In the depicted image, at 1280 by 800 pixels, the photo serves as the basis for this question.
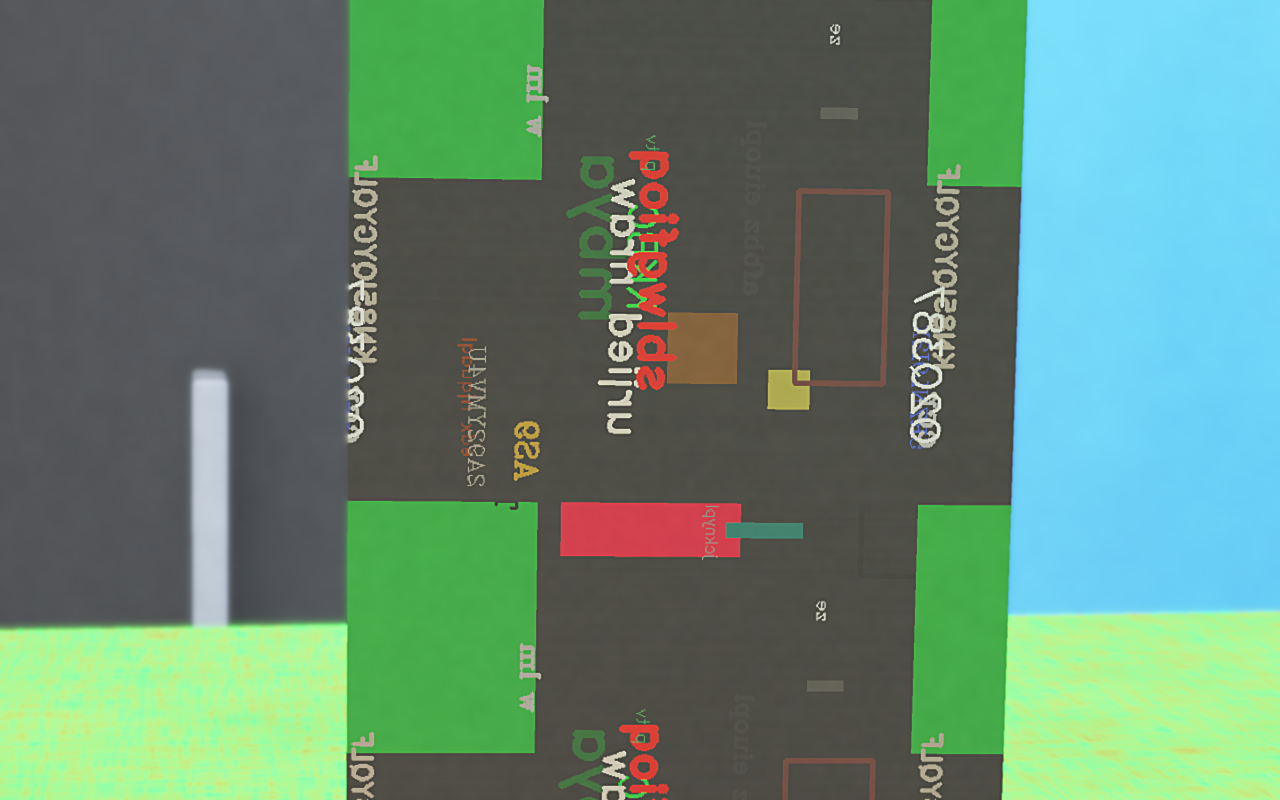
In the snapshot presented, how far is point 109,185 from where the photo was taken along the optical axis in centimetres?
370.1

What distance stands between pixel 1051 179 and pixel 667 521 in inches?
80.01

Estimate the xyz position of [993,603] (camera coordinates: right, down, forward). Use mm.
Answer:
(49, 28, 382)

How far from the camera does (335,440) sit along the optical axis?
3546mm

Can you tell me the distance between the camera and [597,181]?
372 millimetres

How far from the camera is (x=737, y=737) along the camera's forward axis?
38.2cm

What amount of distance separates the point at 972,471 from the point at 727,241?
47 mm

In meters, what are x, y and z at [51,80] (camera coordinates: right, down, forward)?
(-0.803, -0.436, 3.737)

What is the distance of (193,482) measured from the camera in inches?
138.71

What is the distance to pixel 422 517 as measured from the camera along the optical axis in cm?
37.6

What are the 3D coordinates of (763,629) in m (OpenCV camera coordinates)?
(0.017, 0.032, 0.380)

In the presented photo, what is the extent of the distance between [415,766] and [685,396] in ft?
0.208

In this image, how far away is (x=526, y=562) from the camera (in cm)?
37.7

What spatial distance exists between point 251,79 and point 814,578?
3.257 meters

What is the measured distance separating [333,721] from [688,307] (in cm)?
26.6

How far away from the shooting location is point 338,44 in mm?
3488

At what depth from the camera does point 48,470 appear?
3803 millimetres

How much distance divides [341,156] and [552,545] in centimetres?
316.3
